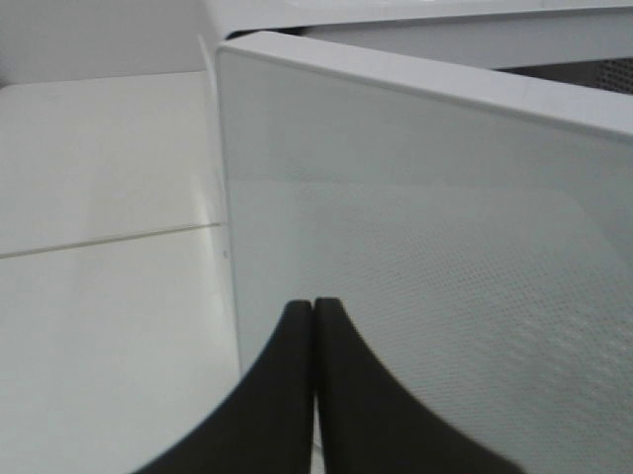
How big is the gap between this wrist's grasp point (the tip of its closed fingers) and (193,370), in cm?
30.4

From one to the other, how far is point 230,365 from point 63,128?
1.952 ft

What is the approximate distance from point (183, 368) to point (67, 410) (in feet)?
0.280

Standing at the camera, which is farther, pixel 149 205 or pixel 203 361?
pixel 149 205

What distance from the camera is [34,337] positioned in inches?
16.90

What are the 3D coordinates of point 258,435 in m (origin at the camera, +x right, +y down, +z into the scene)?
(-0.008, 0.030, 0.066)

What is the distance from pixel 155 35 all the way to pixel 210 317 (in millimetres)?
594

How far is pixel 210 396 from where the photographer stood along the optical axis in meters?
0.371

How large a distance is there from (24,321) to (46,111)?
0.560 metres

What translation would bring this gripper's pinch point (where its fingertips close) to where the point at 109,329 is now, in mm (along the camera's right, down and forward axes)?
(-182, 69, 315)

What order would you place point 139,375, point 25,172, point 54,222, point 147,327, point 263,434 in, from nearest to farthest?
point 263,434, point 139,375, point 147,327, point 54,222, point 25,172

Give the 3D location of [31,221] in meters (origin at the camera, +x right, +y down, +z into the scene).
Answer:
(-0.326, 0.007, 0.567)

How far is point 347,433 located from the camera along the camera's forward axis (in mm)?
67

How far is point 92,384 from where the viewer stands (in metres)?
0.384

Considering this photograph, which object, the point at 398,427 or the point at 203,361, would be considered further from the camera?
the point at 203,361

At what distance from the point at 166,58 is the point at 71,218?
415mm

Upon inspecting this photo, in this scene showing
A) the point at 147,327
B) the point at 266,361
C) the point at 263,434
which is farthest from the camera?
the point at 147,327

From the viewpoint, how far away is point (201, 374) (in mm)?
389

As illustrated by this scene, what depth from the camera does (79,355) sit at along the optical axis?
1.346 ft

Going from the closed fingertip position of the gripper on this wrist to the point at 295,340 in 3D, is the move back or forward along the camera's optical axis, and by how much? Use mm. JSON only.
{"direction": "back", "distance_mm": 25}

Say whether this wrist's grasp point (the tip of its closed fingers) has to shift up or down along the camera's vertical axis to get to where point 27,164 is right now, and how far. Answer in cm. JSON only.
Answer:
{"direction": "up", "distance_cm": 10.4}

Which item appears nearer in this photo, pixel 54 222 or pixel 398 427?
pixel 398 427

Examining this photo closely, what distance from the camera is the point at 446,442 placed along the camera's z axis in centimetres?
6.3

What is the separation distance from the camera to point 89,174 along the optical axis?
2.164 ft

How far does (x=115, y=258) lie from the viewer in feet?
1.708

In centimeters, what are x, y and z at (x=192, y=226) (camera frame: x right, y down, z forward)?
(-13.8, 1.3, 55.2)

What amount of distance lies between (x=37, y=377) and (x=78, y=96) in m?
0.691
